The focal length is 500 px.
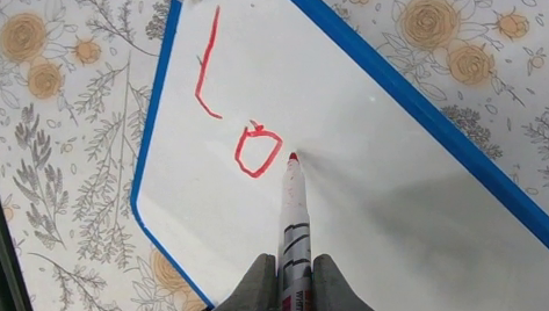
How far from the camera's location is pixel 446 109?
335 millimetres

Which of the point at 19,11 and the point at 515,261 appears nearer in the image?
the point at 515,261

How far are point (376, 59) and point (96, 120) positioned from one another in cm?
27.2

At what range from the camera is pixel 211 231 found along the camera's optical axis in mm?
274

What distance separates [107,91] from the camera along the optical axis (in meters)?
0.381

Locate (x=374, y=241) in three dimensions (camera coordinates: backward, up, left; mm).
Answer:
(-192, -34, -39)

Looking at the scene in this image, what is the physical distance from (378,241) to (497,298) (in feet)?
0.154

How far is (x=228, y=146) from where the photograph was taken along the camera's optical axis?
0.752 ft

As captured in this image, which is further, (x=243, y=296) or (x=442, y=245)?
(x=442, y=245)

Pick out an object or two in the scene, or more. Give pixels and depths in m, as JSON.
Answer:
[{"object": "whiteboard marker", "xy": [296, 233], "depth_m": 0.152}]

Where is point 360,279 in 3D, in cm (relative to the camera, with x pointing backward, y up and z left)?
(-20.7, -5.2, -3.6)

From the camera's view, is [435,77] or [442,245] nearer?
[442,245]

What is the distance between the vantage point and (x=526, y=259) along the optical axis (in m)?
0.149

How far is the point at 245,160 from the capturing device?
225 millimetres

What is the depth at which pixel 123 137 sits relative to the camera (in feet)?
1.217

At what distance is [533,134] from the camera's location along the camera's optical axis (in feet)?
1.056

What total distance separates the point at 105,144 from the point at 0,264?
116 mm

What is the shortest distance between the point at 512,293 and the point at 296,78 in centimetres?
10.4
